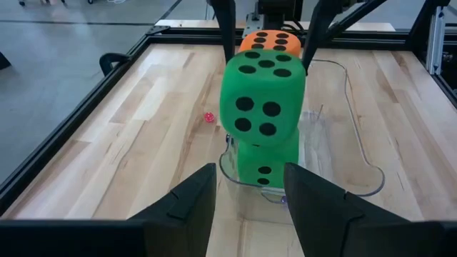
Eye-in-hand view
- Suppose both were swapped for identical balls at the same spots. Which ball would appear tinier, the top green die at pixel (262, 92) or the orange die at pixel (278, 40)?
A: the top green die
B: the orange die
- B
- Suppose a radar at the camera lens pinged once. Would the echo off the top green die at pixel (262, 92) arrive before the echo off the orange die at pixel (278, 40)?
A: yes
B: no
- A
